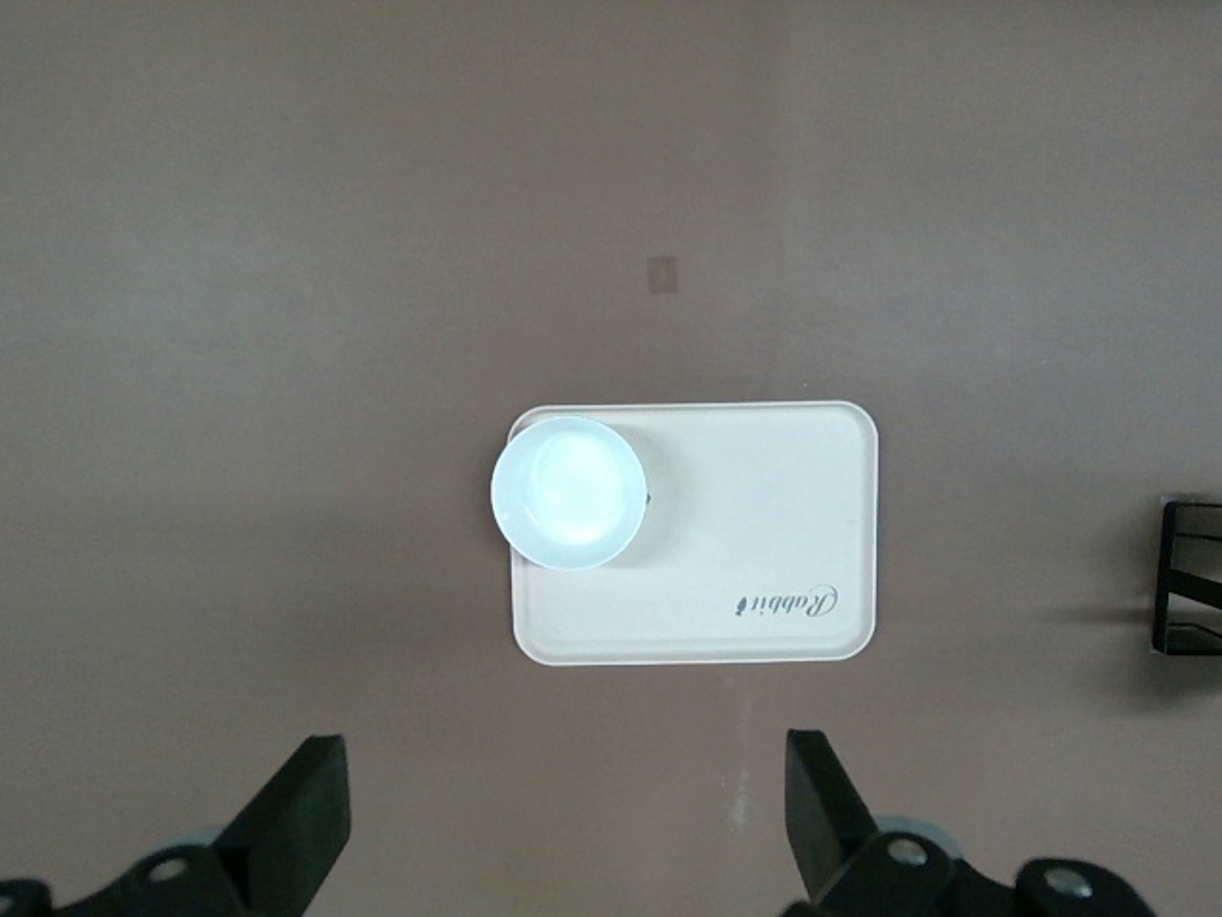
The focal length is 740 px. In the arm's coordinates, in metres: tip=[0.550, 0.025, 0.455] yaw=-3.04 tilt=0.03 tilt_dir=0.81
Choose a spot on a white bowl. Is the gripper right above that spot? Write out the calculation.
White bowl: at (569, 495)
Where the gripper would land: (616, 486)
Error right in the image ≈ -0.038 m
Error up in the image ≈ -0.007 m
Image right, in the arm's axes = (cos(yaw), sin(yaw)) = (cos(-3.04), sin(-3.04)) = (-0.995, -0.101)
Image up, in the arm's axes = (-sin(yaw), cos(yaw)) = (0.101, -0.995)
Move = error right · image right + error up · image up = -0.038 · (-0.995, -0.101) + (-0.007) · (0.101, -0.995) = (0.037, 0.011) m
New position = tip + move = (0.550, 0.025) + (0.037, 0.011) = (0.587, 0.036) m
Distance to move = √(0.037² + 0.011²) = 0.039 m
Lined up (within 0.02 m)? 0.039 ≥ 0.02, so no
